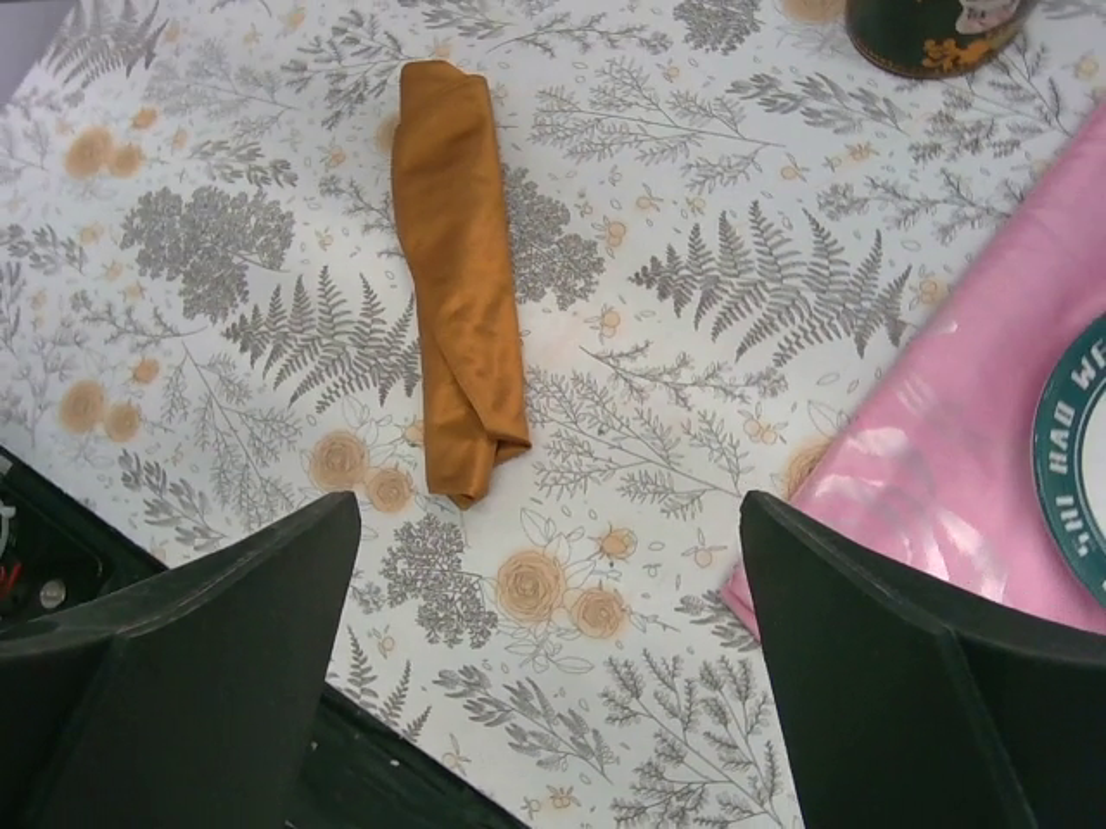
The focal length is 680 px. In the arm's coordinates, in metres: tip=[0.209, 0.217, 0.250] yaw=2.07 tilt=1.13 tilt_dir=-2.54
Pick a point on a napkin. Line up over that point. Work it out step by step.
Napkin: pixel (446, 180)
Where the gripper would land: (647, 562)
Gap right in the image ~ -0.115 m
Gap up in the image ~ 0.236 m
Image right, in the arm's axes = (cos(yaw), sin(yaw)) = (cos(2.07), sin(2.07)) = (-0.479, 0.878)
Image up, in the arm's axes = (-sin(yaw), cos(yaw)) = (-0.878, -0.479)
Move = gap right * image right + gap up * image up = -0.115 * (-0.479, 0.878) + 0.236 * (-0.878, -0.479) = (-0.152, -0.214) m
Target = tip + move = (0.209, 0.217) + (-0.152, -0.214) = (0.057, 0.003) m
Length of the move = sqrt((-0.152)**2 + (-0.214)**2) = 0.262 m
Lined up before the move (within 0.02 m)? 0.262 >= 0.02, so no
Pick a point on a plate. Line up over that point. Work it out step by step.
Plate: pixel (1068, 423)
Where the gripper would land: (647, 562)
Gap right in the image ~ 0.209 m
Gap up in the image ~ 0.063 m
Image right, in the arm's axes = (cos(yaw), sin(yaw)) = (cos(2.07), sin(2.07)) = (-0.479, 0.878)
Image up, in the arm's axes = (-sin(yaw), cos(yaw)) = (-0.878, -0.479)
Move = gap right * image right + gap up * image up = 0.209 * (-0.479, 0.878) + 0.063 * (-0.878, -0.479) = (-0.155, 0.153) m
Target = tip + move = (0.209, 0.217) + (-0.155, 0.153) = (0.054, 0.370) m
Length of the move = sqrt((-0.155)**2 + 0.153**2) = 0.218 m
Lined up before the move (within 0.02 m)? 0.218 >= 0.02, so no
